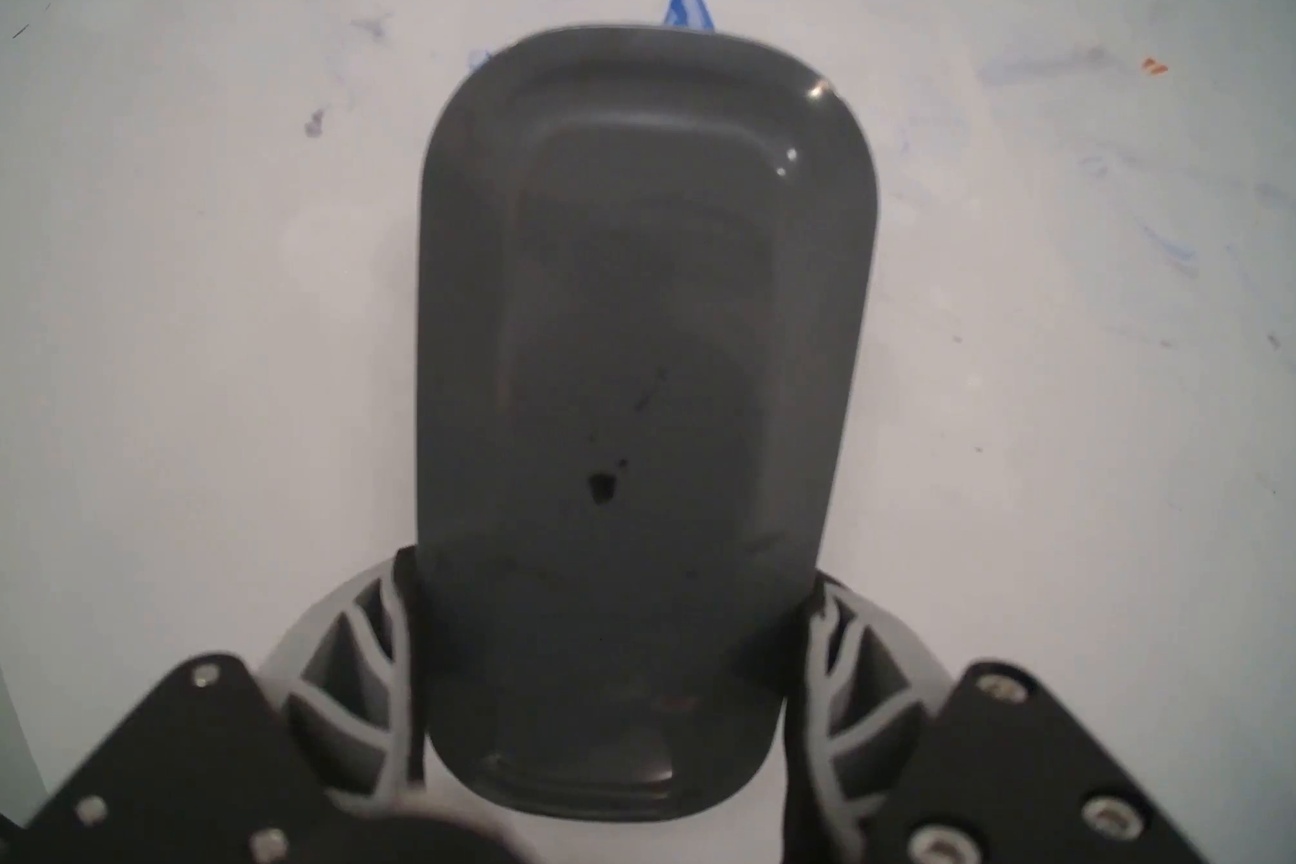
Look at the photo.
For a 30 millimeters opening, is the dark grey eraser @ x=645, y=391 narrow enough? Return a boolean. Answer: False
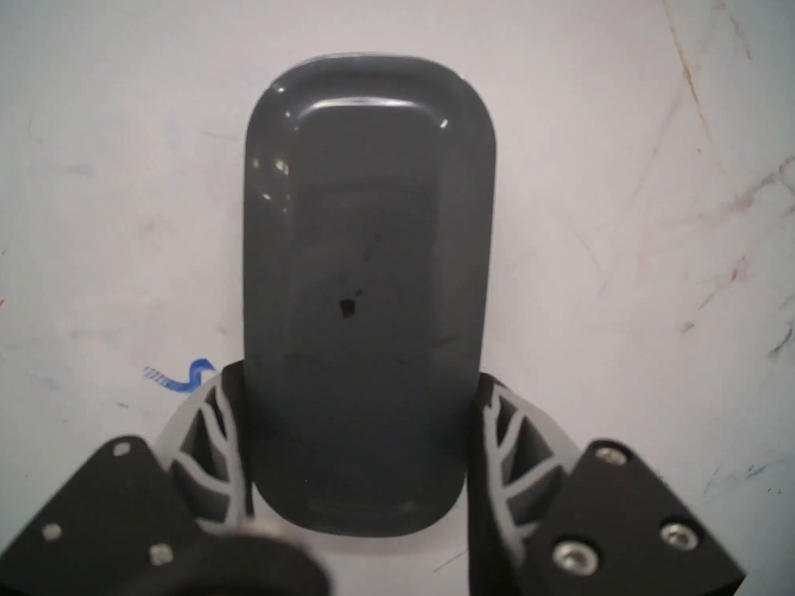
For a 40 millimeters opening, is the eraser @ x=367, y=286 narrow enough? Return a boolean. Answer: False
